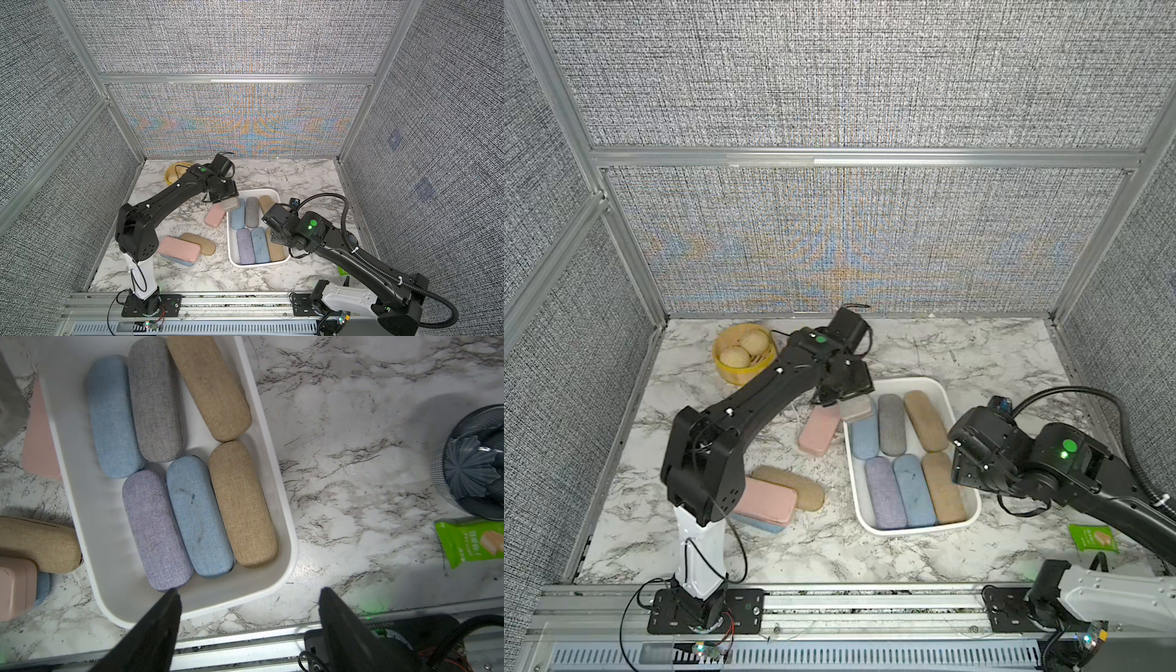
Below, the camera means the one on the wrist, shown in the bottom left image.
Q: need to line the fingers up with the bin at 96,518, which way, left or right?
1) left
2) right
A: 1) left
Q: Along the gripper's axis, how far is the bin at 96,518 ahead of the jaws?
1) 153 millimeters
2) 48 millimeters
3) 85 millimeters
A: 1) 153 millimeters
